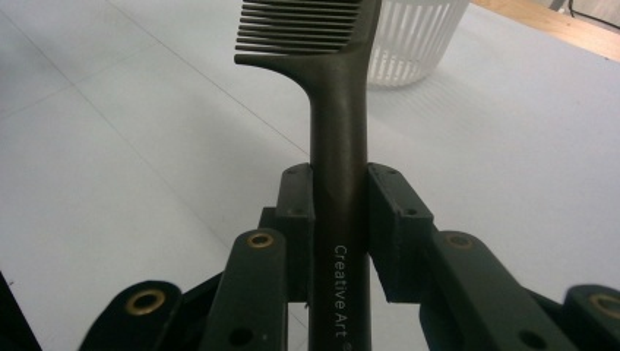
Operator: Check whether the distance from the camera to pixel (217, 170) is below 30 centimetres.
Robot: yes
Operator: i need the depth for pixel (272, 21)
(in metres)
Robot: 0.09
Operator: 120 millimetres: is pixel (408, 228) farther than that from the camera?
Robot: no
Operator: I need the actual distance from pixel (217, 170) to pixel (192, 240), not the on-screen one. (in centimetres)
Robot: 6
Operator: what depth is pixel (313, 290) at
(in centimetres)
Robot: 8
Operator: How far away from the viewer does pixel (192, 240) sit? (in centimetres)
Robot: 21
